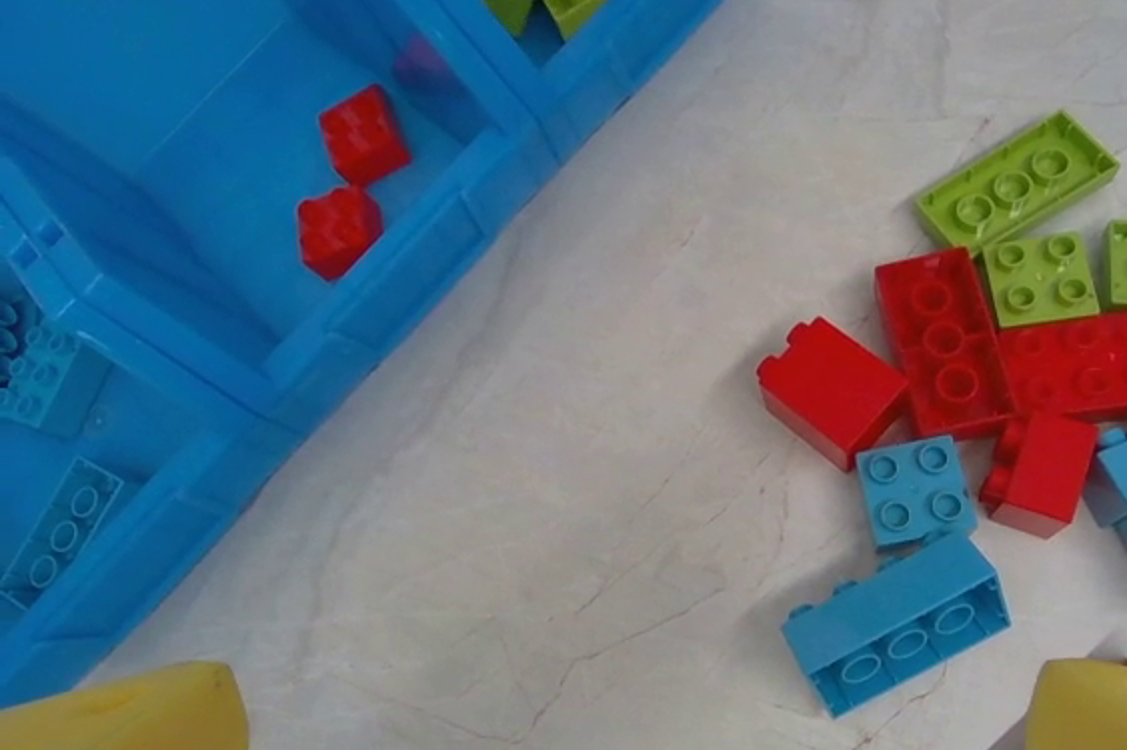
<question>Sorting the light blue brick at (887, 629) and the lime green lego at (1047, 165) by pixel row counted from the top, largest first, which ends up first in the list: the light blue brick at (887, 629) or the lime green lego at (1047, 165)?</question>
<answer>the light blue brick</answer>
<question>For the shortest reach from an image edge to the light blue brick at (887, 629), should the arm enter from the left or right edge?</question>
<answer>right</answer>
